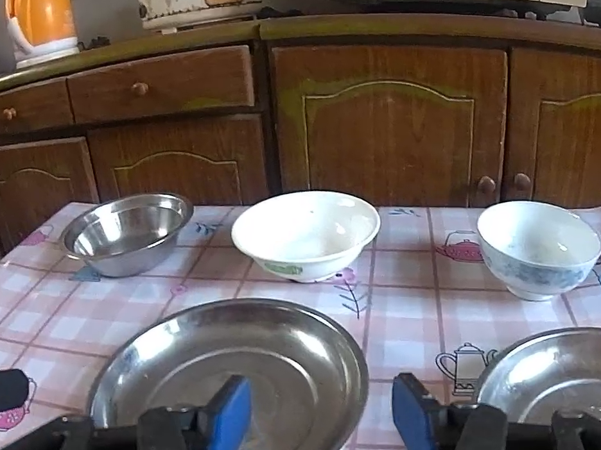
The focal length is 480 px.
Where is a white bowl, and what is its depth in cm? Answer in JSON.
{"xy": [305, 231], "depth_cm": 55.3}
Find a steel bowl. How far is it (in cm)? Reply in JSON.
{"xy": [128, 231], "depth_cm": 59.1}
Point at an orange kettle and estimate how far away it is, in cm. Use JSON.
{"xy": [41, 13], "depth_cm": 84.5}
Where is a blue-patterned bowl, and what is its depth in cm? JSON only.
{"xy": [540, 247], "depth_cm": 48.1}
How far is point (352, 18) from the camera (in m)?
0.654
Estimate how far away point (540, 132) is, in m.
0.682
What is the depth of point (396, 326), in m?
0.432
